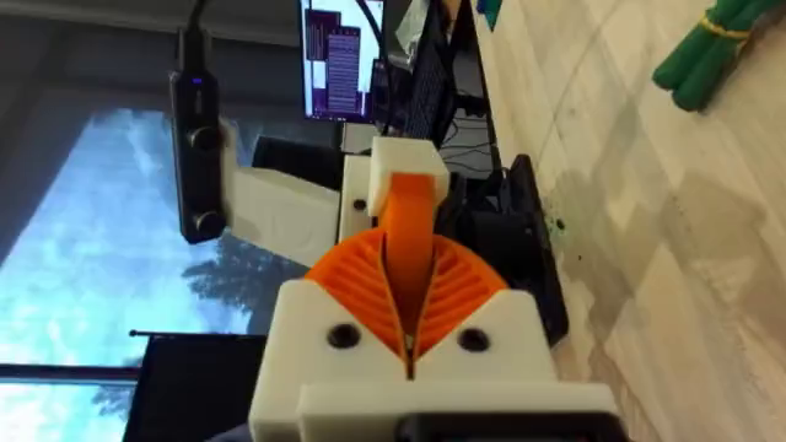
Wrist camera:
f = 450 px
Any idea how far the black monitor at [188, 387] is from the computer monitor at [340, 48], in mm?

1311

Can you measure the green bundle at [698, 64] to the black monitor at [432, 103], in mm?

742

